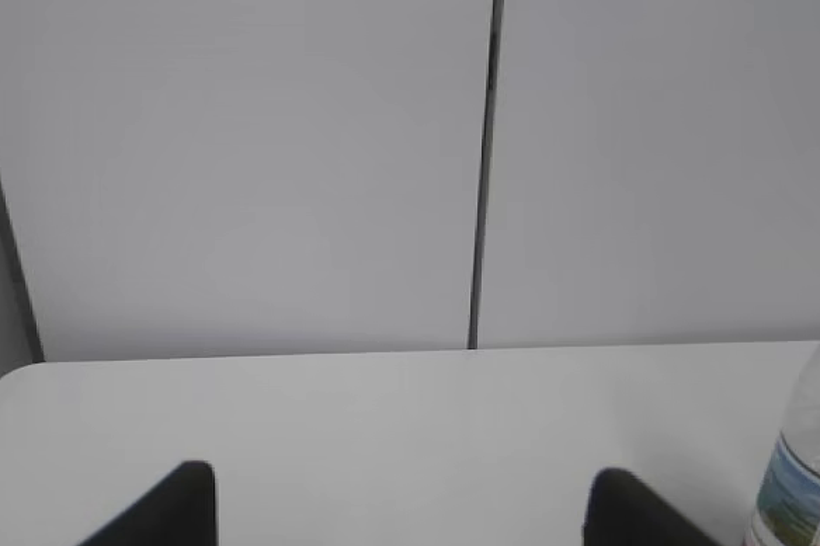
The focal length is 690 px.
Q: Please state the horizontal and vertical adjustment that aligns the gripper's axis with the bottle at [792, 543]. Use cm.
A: Right: 18.0 cm / down: 14.2 cm.
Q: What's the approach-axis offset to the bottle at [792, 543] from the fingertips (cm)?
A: 16.2 cm.
